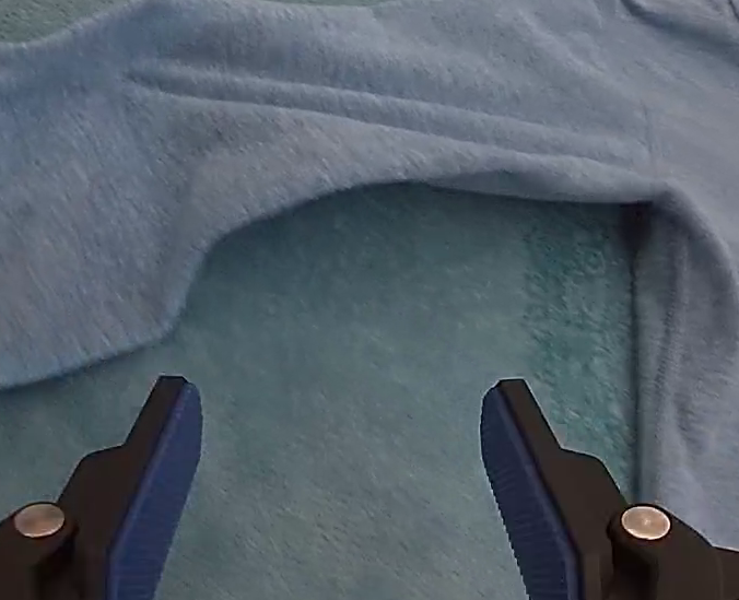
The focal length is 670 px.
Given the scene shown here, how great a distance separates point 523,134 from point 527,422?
0.441 ft

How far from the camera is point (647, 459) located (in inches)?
7.00

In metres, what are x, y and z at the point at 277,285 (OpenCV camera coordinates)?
(-0.025, -0.004, 0.179)

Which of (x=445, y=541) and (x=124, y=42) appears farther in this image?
(x=124, y=42)

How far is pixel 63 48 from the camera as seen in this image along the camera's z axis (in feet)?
0.566

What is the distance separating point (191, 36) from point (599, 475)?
0.169 m

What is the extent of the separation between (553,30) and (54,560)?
248 millimetres

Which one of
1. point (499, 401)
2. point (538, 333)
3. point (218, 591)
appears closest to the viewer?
point (499, 401)

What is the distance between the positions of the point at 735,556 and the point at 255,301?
132 millimetres

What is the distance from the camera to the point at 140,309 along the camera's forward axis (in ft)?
0.544

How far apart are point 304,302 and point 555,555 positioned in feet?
0.371

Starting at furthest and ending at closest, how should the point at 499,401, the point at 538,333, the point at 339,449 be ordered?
the point at 538,333
the point at 339,449
the point at 499,401

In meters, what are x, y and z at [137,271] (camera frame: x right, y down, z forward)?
(-0.061, -0.007, 0.170)

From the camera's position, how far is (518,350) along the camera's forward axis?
19.0 cm

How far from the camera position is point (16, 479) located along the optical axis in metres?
0.139

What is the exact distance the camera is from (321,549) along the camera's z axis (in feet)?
0.502

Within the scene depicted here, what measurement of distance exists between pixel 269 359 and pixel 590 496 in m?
0.101

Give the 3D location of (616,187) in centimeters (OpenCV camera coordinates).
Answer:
(7.7, -3.3, 19.6)

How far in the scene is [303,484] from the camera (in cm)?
15.9

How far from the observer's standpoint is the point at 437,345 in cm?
18.4

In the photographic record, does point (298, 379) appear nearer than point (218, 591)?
No

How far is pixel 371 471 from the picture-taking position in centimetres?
16.5

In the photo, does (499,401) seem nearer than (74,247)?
Yes
